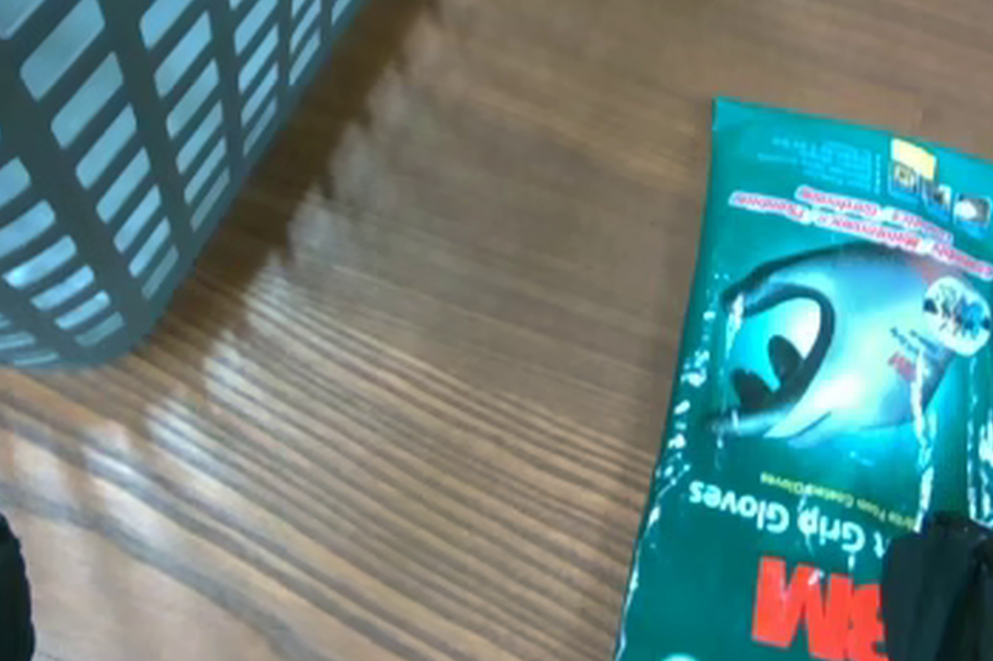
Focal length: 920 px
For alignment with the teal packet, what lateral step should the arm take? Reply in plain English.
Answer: The side-to-side move that centers the gripper on the teal packet is 5.5 inches to the right.
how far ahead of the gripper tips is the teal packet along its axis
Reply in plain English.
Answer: The teal packet lies ahead of the gripper tips, along the gripper axis, by 8.5 inches.
